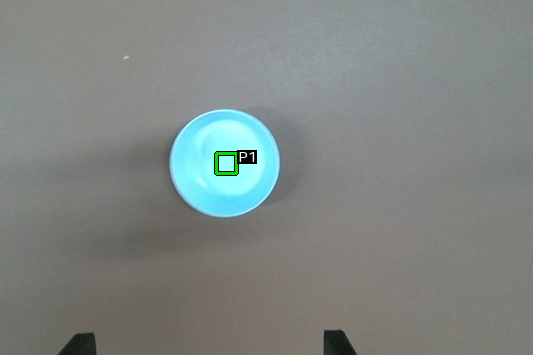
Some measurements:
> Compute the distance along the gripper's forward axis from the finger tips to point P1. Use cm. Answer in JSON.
{"answer_cm": 31.4}
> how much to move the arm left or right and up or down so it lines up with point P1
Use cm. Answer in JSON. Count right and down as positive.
{"right_cm": 0.2, "down_cm": -6.6}
